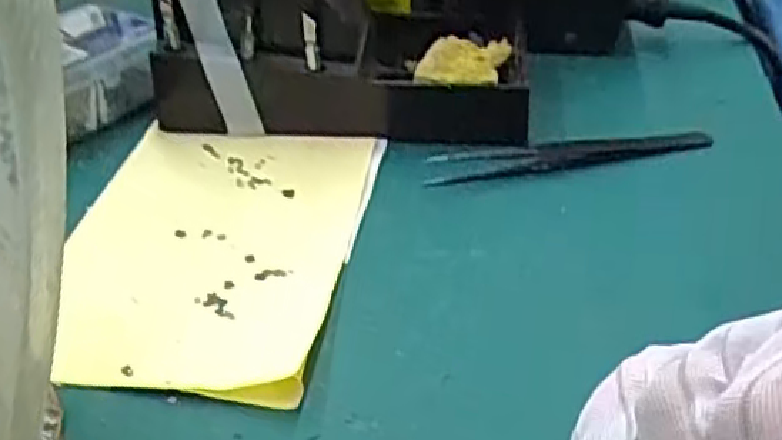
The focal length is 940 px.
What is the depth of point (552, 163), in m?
0.385
